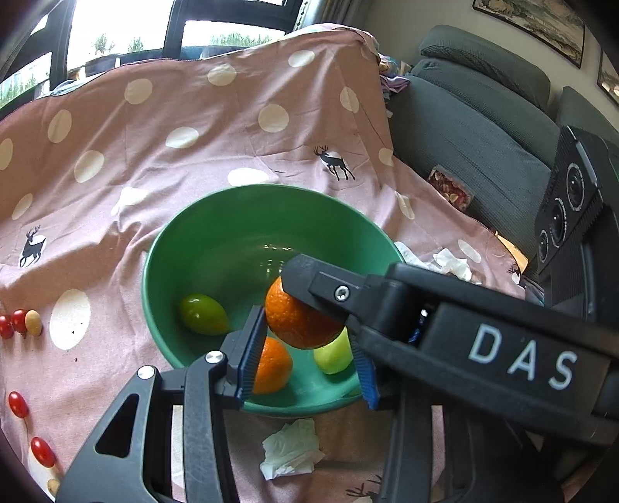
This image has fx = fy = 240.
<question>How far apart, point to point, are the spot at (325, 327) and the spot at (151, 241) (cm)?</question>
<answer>19.5 cm</answer>
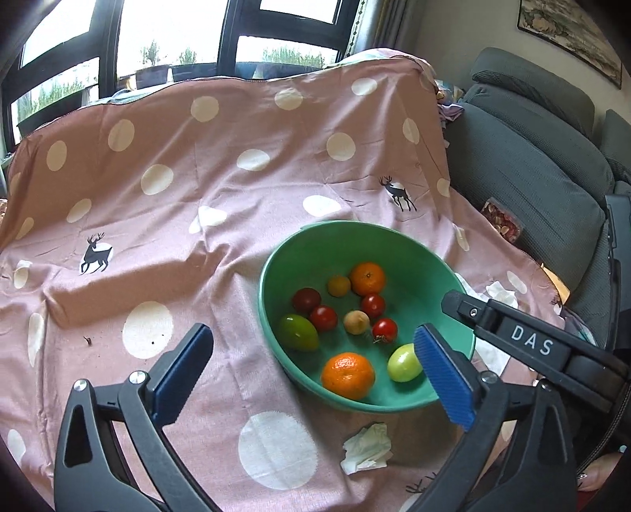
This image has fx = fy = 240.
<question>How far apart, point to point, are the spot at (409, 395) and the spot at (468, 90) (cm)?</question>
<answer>116.9 cm</answer>
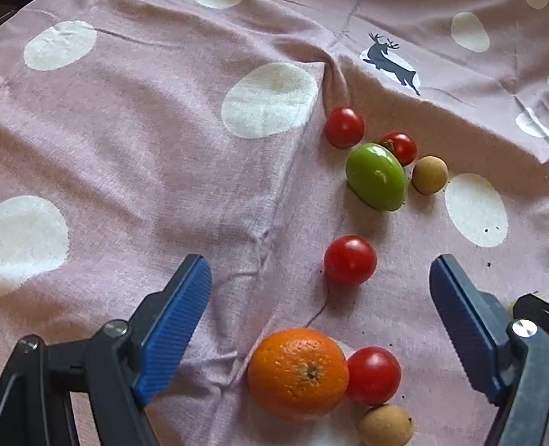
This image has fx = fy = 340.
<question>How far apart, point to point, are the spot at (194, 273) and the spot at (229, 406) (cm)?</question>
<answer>5.9 cm</answer>
